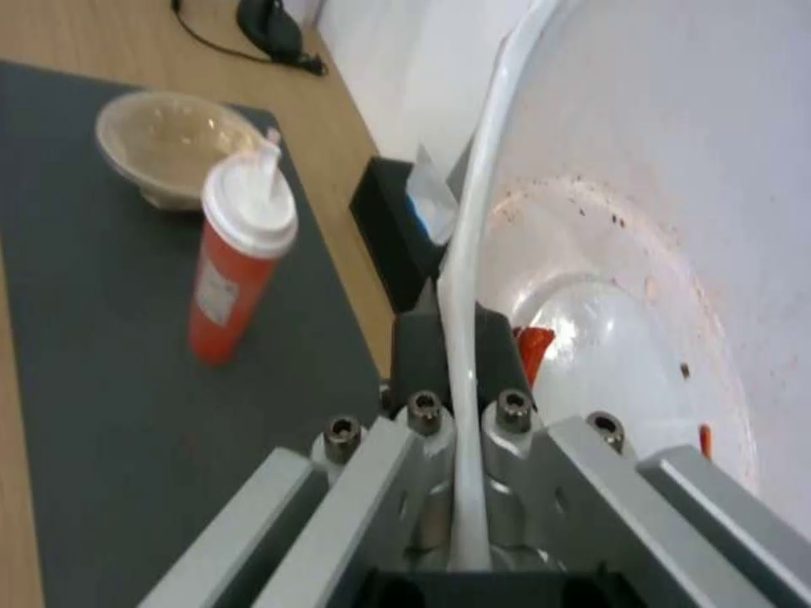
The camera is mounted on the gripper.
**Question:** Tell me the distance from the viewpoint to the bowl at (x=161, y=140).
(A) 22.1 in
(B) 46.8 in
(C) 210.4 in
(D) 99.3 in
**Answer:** (A)

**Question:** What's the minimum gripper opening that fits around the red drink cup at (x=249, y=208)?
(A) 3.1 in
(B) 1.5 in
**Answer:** (A)

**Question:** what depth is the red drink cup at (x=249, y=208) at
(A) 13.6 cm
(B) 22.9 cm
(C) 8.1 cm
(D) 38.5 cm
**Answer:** (D)

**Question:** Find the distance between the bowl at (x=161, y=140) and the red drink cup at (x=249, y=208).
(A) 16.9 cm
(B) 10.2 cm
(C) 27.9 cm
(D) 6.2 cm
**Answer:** (C)

